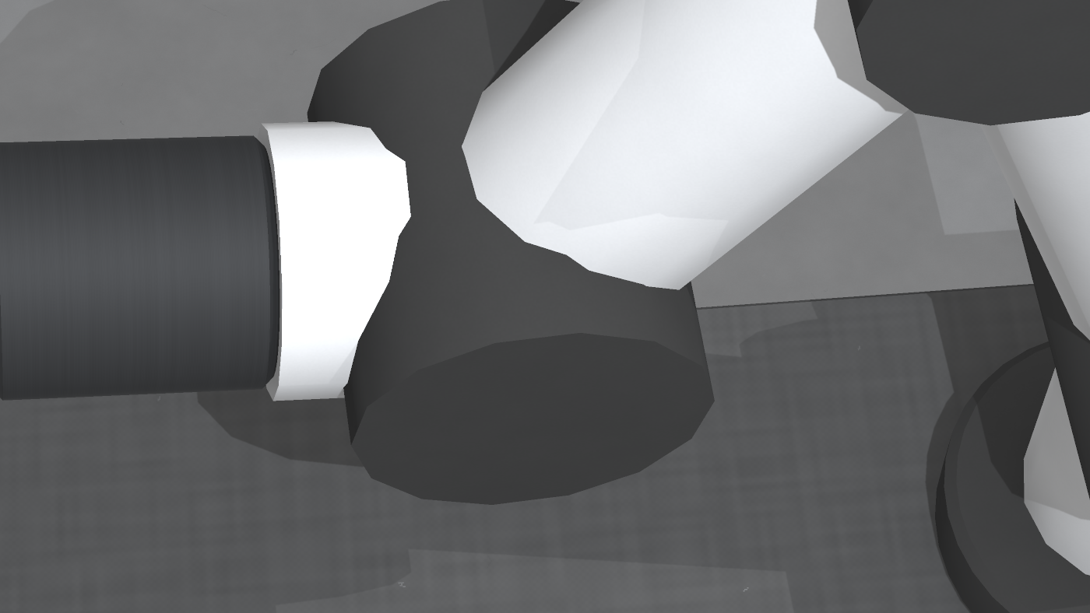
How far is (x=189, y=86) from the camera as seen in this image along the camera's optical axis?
217.7 centimetres

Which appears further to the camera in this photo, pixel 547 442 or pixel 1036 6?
pixel 547 442

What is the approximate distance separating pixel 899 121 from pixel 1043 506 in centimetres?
108.9

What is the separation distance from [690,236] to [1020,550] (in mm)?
338

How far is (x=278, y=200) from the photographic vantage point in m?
0.843

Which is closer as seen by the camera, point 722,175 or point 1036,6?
point 1036,6

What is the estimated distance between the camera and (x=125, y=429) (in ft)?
3.843

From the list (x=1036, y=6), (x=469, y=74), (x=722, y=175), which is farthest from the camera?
(x=469, y=74)

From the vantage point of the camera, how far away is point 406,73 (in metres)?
0.867

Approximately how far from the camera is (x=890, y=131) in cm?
216.7

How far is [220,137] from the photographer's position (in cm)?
86.9

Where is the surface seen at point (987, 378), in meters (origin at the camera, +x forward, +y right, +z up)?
(1.152, 0.168, -0.027)

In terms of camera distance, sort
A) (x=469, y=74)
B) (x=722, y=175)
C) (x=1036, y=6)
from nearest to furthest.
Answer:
(x=1036, y=6) < (x=722, y=175) < (x=469, y=74)

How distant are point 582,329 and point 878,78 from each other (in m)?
0.123

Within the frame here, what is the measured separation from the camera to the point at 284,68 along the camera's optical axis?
2186 mm

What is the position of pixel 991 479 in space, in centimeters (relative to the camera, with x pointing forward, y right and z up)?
(112.7, 16.5, -6.4)

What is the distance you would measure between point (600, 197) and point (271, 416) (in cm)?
38.5

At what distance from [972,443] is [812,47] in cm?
39.7

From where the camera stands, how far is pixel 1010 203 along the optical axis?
2139 mm

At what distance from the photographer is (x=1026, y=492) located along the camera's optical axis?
1118 mm

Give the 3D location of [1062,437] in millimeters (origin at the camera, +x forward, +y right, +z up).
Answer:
(1061, 180, -46)

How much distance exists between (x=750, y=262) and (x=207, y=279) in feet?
4.254

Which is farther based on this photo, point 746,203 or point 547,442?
point 547,442
